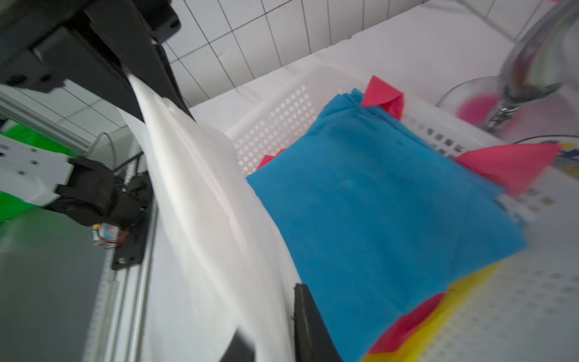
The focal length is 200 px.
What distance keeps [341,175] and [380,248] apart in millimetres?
89

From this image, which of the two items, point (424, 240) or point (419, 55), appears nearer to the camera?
point (424, 240)

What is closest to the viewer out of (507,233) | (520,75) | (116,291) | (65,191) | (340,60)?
(507,233)

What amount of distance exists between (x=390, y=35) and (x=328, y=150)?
354 millimetres

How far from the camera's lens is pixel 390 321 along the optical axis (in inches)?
7.40

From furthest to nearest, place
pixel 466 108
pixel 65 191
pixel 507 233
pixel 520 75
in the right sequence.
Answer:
1. pixel 466 108
2. pixel 65 191
3. pixel 520 75
4. pixel 507 233

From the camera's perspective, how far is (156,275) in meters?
0.361

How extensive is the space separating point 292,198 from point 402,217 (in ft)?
0.410

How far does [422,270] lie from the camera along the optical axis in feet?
0.641

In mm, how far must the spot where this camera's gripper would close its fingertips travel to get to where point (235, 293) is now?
37

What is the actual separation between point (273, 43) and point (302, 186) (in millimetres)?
397

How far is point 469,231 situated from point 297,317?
0.708 ft

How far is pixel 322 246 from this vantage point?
226 millimetres

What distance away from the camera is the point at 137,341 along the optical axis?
0.319 m

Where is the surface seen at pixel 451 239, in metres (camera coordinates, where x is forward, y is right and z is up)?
(0.197, 0.164, -0.053)

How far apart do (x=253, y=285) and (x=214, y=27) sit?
53.2 cm

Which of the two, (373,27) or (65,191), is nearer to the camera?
(65,191)

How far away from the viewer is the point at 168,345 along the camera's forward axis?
30.4 cm

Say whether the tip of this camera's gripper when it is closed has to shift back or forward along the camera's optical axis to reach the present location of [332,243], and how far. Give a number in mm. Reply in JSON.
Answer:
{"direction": "forward", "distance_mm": 130}

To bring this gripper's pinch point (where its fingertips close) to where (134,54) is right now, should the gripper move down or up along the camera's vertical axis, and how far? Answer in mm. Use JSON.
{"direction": "up", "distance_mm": 103}

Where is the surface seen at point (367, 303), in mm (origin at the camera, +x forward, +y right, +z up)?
(195, 82, -110)

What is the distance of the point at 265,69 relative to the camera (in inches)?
21.27

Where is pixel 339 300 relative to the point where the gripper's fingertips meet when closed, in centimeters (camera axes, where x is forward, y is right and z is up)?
(10.5, 5.5, -5.9)

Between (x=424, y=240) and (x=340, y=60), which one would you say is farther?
(x=340, y=60)

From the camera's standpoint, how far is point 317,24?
1.585 feet

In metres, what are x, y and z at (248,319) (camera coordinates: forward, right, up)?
(0.062, -0.011, -0.040)

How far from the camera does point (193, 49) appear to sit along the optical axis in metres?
0.471
